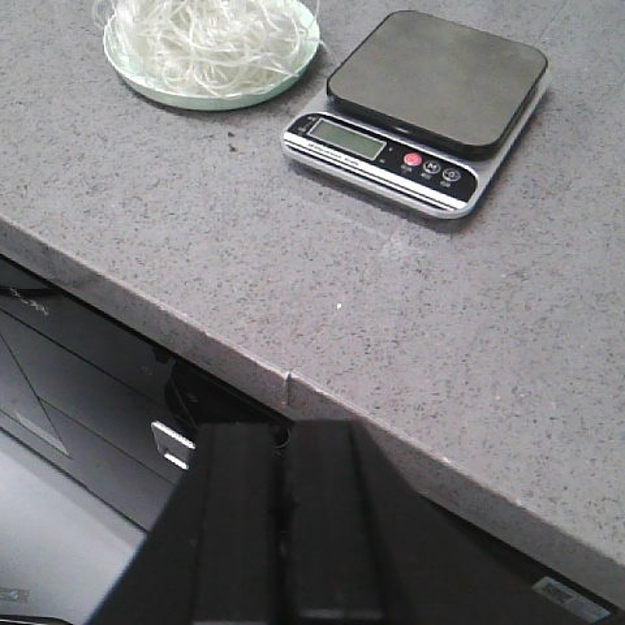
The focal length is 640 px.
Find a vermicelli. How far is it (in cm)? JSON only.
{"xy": [208, 35], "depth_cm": 49.1}
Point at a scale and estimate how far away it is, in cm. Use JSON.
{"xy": [421, 111], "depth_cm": 46.4}
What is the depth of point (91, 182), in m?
0.467
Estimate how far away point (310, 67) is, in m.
0.559
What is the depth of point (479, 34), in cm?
52.4
